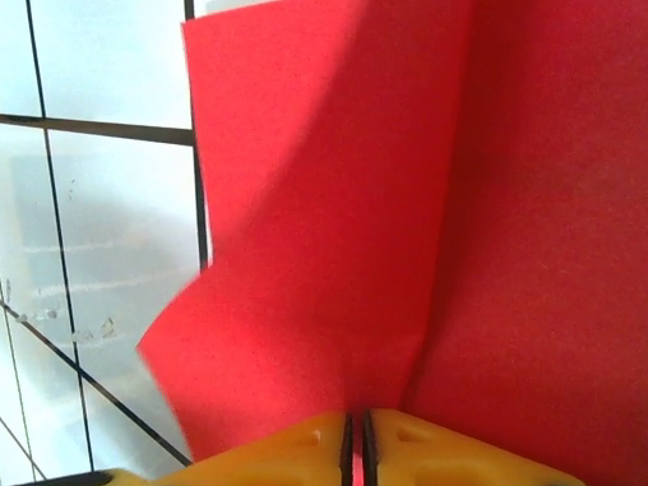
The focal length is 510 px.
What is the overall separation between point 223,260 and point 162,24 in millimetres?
58

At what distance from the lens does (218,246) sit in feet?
0.39

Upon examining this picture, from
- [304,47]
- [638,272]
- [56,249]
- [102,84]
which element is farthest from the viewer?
[56,249]

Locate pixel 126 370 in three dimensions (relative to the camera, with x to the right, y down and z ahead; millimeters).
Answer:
(-68, 44, 177)

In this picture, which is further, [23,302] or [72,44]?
[23,302]

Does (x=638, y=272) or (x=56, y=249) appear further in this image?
(x=56, y=249)

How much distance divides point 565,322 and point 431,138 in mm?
33

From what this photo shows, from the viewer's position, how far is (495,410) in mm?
77

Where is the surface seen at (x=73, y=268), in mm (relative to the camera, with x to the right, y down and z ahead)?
(-95, 10, 194)

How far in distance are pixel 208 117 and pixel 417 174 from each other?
0.06m

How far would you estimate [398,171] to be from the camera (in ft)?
0.27

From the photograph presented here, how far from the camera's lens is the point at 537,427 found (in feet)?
0.24

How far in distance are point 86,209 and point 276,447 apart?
13.1 cm

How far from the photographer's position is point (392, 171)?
0.08 metres

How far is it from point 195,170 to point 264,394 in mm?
56

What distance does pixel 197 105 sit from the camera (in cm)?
11.5

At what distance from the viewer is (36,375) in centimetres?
26.2

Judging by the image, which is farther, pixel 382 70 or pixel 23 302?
pixel 23 302

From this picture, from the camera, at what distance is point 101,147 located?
0.16 meters

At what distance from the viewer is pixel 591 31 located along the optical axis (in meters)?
0.06

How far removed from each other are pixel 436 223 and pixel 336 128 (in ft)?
0.08

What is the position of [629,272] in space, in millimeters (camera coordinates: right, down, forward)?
(38, 4, 60)

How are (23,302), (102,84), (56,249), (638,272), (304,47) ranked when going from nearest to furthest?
1. (638,272)
2. (304,47)
3. (102,84)
4. (56,249)
5. (23,302)
